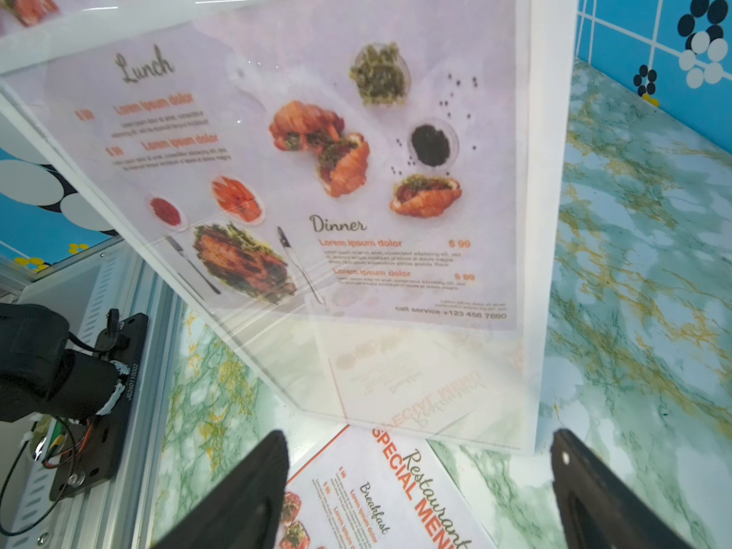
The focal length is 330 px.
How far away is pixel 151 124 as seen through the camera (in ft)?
0.488

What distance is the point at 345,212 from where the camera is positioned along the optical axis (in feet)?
0.526

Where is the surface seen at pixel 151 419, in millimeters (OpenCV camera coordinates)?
(-240, 154, 415)

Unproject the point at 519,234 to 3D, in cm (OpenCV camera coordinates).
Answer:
(6.6, -1.6, 13.0)

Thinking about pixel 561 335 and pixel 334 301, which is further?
pixel 561 335

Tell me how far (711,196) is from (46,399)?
2.411ft

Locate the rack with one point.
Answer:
[429,372]

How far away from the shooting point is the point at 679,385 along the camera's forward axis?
0.235 m

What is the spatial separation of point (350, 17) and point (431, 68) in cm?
2.8

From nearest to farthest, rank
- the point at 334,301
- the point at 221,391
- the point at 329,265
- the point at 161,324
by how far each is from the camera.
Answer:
the point at 329,265, the point at 334,301, the point at 221,391, the point at 161,324

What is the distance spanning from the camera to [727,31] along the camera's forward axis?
0.882ft

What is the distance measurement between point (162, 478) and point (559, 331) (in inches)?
16.64

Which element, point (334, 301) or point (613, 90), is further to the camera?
point (613, 90)

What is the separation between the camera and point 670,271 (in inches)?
10.90

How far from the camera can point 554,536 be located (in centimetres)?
22.4

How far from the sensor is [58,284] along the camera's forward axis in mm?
641

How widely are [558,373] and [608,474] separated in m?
0.237

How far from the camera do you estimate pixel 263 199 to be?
16.7 cm
